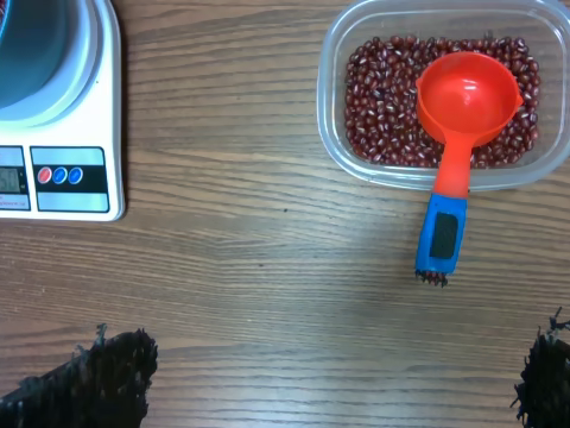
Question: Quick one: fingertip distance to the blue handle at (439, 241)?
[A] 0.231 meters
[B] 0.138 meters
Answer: B

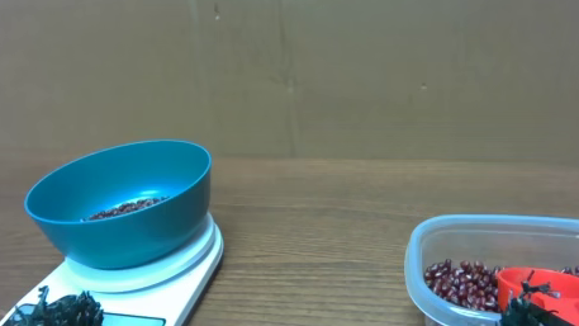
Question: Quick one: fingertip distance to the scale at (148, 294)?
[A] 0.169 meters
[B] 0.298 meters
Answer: B

